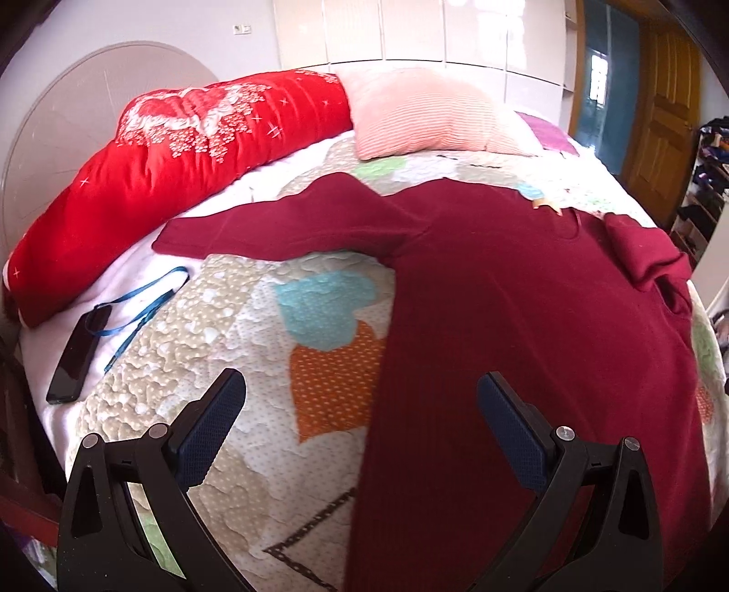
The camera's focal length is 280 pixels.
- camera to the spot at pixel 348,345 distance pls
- Approximately 212mm
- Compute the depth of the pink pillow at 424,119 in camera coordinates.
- Approximately 414mm
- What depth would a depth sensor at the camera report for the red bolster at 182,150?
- Approximately 331mm
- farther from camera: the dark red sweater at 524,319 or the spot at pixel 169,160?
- The spot at pixel 169,160
